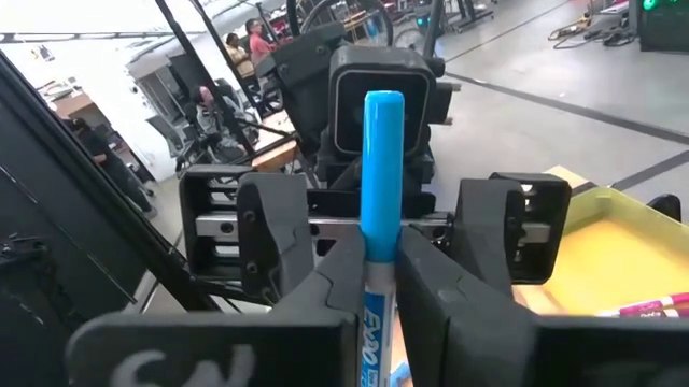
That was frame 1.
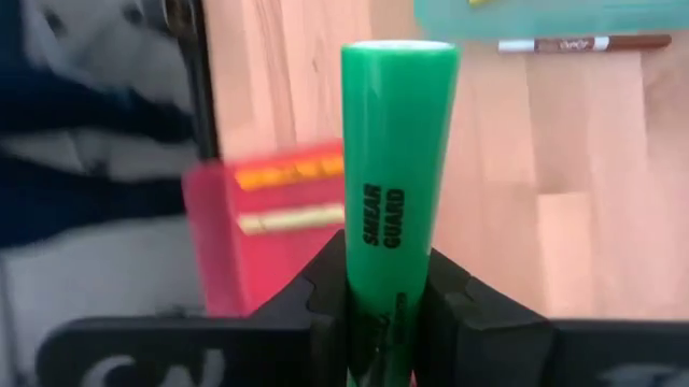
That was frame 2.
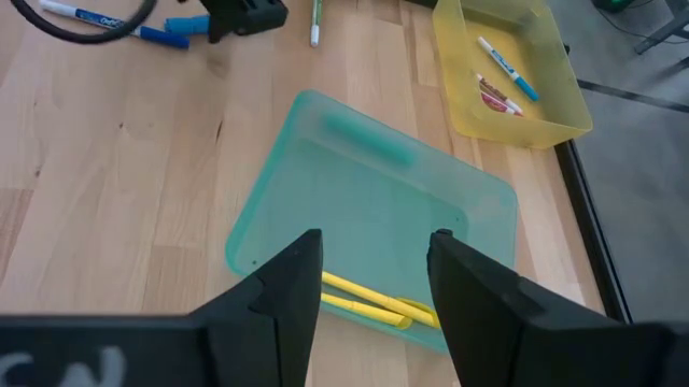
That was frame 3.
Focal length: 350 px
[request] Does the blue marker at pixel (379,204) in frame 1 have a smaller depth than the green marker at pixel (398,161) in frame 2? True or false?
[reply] false
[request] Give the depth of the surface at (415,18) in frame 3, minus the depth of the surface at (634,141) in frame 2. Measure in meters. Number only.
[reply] 0.23
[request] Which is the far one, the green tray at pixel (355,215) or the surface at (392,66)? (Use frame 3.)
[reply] surface at (392,66)
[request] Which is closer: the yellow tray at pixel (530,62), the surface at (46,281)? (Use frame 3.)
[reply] surface at (46,281)
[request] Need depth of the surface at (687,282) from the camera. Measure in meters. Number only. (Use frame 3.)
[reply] 1.91
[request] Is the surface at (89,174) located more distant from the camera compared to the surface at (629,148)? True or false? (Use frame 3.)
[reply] false
